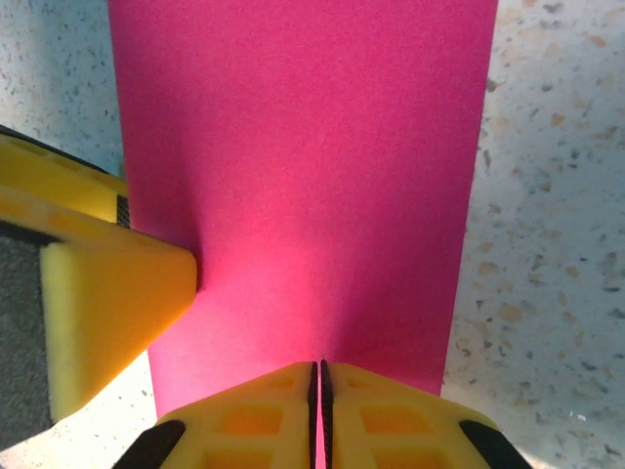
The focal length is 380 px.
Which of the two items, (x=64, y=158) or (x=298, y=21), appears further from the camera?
(x=64, y=158)

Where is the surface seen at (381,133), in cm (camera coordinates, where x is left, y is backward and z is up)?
(-1.4, -7.9, 2.2)

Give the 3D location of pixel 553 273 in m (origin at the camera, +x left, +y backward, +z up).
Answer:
(-0.046, -0.072, -0.007)

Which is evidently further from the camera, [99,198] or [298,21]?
[99,198]

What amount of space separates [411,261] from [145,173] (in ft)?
0.238

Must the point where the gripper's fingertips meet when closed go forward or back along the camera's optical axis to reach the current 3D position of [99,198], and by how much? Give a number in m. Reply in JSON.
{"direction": "forward", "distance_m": 0.024}

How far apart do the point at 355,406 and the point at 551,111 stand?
0.205 ft

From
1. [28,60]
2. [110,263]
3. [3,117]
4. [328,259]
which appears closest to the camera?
[110,263]

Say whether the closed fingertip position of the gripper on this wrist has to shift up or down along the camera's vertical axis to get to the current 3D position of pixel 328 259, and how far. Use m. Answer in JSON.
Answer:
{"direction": "up", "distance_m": 0.030}

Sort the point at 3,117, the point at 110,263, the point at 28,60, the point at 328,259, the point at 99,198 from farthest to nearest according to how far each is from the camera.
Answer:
the point at 3,117
the point at 28,60
the point at 99,198
the point at 328,259
the point at 110,263

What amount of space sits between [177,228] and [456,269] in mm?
71

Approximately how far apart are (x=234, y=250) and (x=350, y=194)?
34 millimetres

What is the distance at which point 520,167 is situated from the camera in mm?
71

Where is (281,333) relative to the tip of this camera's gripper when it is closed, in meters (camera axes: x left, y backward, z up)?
(0.010, -0.007, 0.010)

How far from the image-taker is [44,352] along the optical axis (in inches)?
2.61

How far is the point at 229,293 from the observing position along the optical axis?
4.02 inches

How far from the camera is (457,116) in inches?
2.88

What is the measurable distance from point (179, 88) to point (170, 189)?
0.083ft

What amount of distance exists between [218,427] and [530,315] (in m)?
0.063

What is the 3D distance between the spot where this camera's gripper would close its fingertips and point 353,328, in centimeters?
1.5

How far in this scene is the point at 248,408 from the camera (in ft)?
0.228

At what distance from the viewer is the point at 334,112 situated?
0.081m

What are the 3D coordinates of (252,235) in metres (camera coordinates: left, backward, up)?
(0.015, -0.096, 0.001)

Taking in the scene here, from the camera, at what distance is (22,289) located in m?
0.062

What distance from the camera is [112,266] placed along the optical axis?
72 mm

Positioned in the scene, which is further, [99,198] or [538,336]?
[99,198]

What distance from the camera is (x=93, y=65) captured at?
0.424 feet
